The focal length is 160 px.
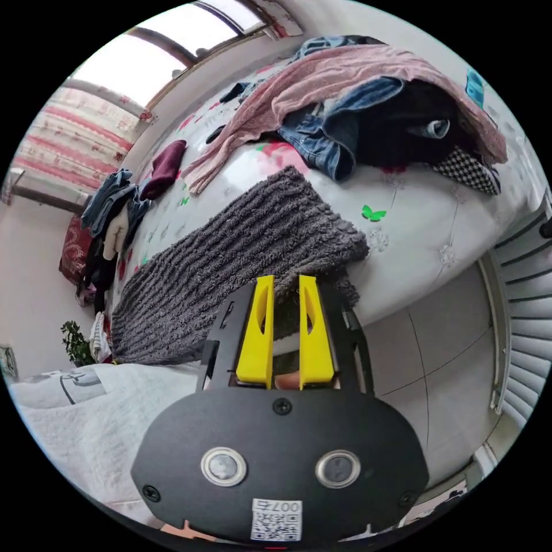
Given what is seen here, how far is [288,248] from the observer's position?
206mm

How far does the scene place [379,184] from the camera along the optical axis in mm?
195

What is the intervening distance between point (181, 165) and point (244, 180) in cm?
48.6

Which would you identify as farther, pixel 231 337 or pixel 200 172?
pixel 200 172

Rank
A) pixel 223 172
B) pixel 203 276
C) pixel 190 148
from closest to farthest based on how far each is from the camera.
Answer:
1. pixel 203 276
2. pixel 223 172
3. pixel 190 148

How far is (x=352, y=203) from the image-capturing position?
8.32 inches

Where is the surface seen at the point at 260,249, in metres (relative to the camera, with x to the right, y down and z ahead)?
(-0.024, -0.045, 0.222)

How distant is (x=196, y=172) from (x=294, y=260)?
0.471m

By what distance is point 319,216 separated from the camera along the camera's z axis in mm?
205

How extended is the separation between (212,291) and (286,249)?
13.3 cm

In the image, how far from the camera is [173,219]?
443 mm

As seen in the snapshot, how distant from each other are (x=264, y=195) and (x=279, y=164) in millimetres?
123

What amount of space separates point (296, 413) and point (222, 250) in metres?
0.246

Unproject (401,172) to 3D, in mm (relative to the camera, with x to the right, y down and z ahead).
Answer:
(199, -175, 179)

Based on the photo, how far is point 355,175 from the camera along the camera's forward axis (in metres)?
0.213

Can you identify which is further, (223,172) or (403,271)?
(223,172)

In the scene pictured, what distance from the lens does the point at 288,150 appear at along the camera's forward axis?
0.920 ft

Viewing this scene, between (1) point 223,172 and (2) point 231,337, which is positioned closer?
(2) point 231,337

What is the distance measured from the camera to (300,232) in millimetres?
203

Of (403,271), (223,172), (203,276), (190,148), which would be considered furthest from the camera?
(190,148)

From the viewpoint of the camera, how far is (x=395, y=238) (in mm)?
181

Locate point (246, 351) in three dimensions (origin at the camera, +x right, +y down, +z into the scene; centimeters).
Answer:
(-1.4, 3.2, 7.0)

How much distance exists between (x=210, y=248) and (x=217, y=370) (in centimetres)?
23.8
